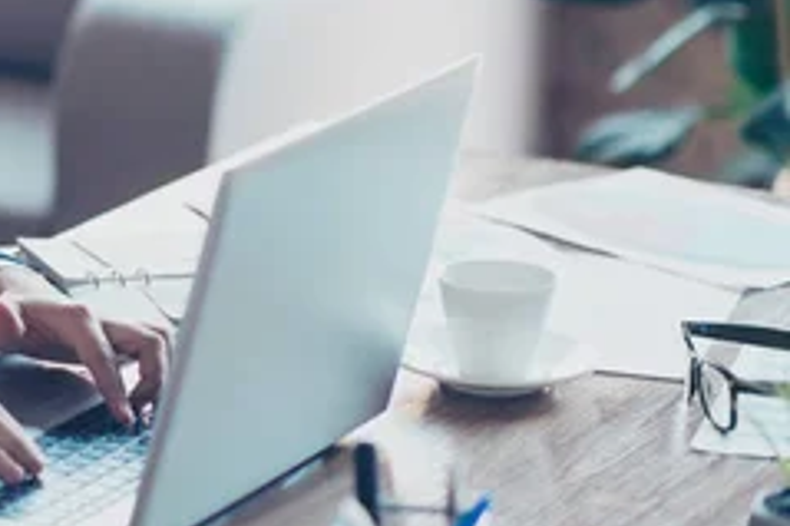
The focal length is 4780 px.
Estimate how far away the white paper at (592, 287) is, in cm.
276.7
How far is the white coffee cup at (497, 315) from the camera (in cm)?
260.4
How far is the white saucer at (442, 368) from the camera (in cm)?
264.6
